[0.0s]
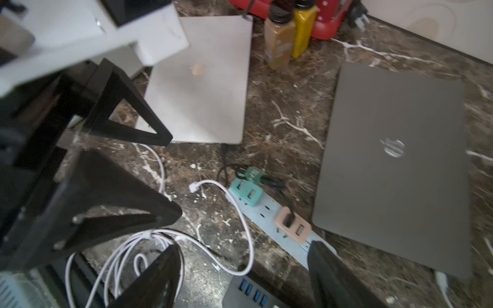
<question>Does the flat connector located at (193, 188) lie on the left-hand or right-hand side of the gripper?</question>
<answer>Left.</answer>
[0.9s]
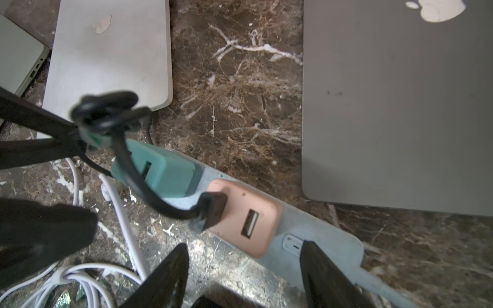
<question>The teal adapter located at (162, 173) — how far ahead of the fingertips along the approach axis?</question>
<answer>About 2.6 centimeters.</answer>
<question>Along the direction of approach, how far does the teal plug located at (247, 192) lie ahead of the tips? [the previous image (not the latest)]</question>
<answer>About 11.7 centimeters.</answer>
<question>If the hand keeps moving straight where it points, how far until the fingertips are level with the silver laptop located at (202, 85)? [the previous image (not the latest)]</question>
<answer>About 31.2 centimeters.</answer>
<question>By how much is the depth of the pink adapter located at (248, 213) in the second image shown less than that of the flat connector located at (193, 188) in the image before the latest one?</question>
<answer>21.0 centimeters.</answer>
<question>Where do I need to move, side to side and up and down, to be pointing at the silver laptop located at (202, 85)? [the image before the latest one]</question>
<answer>9.0 centimeters to the left, 4.6 centimeters up.</answer>
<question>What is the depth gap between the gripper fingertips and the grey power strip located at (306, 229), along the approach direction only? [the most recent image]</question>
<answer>About 2.3 centimeters.</answer>
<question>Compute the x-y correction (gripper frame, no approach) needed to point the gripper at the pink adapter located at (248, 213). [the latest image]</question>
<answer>0.1 centimeters to the right, 2.4 centimeters up.</answer>
